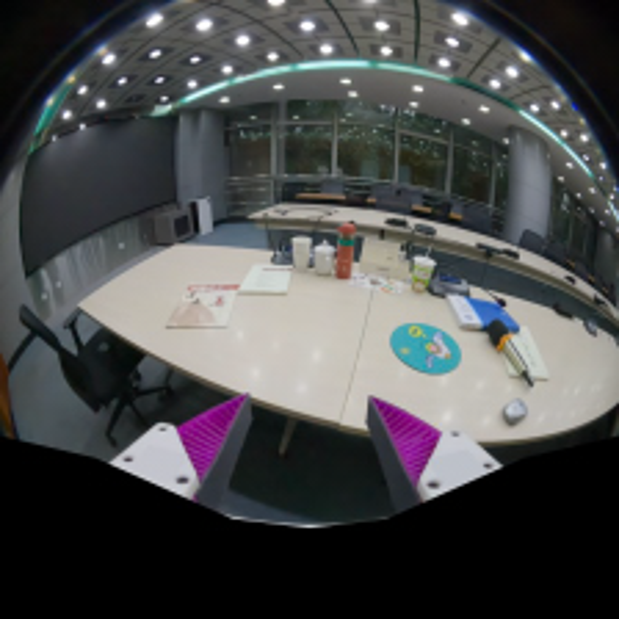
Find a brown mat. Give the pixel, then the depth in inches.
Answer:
Not in this picture
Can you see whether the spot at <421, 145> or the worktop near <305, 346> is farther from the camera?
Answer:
The spot at <421, 145>
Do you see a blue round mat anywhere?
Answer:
Yep
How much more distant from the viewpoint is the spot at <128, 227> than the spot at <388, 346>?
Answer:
97.1 in
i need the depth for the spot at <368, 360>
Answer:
23.2 in
